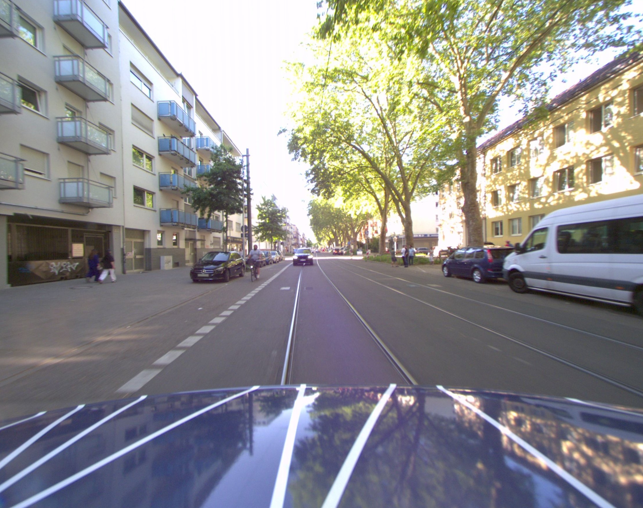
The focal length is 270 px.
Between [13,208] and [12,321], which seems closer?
[12,321]

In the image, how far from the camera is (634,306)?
6156 millimetres

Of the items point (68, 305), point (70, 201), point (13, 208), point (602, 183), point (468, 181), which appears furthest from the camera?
point (602, 183)

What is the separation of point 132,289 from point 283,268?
1280 cm

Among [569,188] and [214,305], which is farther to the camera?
[569,188]

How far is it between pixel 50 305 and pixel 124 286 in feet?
13.6

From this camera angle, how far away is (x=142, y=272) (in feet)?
59.3

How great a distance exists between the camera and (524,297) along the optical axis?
29.9 feet

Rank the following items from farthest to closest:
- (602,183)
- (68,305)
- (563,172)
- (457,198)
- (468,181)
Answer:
(457,198) > (563,172) > (602,183) > (468,181) > (68,305)

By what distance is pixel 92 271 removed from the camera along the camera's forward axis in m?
11.7

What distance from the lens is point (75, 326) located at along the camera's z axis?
18.7ft

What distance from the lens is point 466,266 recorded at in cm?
1246

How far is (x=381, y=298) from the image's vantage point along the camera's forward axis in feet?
30.4

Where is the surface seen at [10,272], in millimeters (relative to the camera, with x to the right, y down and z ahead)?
(-12526, 725, 9766)

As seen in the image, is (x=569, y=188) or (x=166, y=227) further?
(x=569, y=188)

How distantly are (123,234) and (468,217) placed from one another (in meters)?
20.9

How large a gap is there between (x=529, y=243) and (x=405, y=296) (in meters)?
4.04

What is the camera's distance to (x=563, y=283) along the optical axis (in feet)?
24.9

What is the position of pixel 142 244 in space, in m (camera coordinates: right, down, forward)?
(-13.02, -0.66, 18.30)

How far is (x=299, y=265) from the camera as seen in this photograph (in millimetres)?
26052

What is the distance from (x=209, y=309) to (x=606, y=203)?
26.1 metres

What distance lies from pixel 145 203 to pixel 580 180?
1265 inches

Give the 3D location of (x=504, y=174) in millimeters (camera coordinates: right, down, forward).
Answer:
(19035, -8378, 29392)
